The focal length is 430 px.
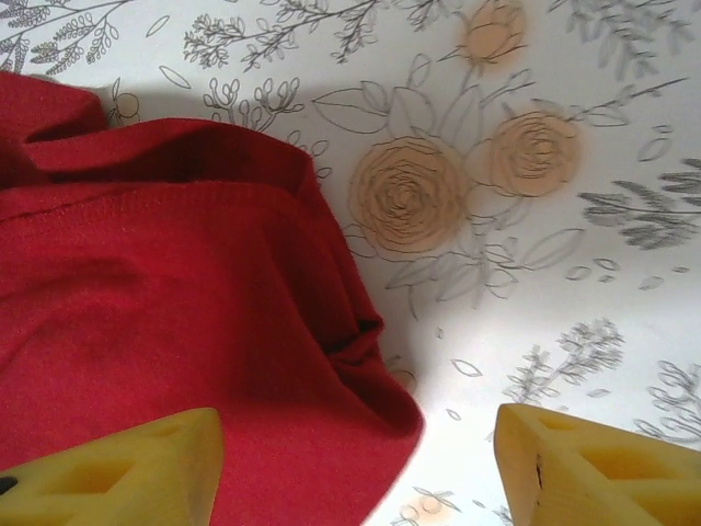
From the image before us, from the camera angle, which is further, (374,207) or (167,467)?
(374,207)

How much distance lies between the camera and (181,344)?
12.3cm

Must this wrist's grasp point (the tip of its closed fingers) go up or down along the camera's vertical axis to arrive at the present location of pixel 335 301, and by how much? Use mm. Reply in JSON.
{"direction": "up", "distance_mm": 24}

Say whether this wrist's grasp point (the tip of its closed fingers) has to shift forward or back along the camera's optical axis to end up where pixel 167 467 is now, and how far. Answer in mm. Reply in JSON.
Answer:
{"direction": "back", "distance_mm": 25}

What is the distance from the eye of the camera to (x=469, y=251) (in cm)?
13.9

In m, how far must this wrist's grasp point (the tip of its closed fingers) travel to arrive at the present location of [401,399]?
0.032

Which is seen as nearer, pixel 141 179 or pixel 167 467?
pixel 167 467

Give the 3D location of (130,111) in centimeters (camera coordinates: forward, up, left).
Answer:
(15.5, 5.5, 8.1)

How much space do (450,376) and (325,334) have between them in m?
0.049

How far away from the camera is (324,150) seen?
14.4cm

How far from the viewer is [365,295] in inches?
5.30

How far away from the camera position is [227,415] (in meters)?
0.120

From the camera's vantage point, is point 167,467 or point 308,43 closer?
point 167,467

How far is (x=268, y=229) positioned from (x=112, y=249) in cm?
4.7

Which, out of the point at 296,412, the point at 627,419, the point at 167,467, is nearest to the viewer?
the point at 167,467

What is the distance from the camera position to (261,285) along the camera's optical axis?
11.8cm

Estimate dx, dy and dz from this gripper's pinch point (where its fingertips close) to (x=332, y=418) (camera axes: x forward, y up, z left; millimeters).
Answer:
(22, -6, 7)

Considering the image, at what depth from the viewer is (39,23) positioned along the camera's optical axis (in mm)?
157

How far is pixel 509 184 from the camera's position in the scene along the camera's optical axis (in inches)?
5.29

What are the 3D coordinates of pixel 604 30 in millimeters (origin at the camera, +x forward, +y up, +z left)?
(124, 68, -73)

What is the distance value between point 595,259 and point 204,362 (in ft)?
0.401

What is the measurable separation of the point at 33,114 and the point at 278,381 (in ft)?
0.440

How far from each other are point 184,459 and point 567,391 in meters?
0.119

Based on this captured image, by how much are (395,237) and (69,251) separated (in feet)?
0.328

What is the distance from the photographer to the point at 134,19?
15.0 cm

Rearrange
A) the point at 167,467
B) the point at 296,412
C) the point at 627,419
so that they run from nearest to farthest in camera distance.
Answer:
the point at 167,467, the point at 296,412, the point at 627,419

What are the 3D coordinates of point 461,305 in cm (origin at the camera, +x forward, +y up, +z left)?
(14.2, -1.4, -3.6)
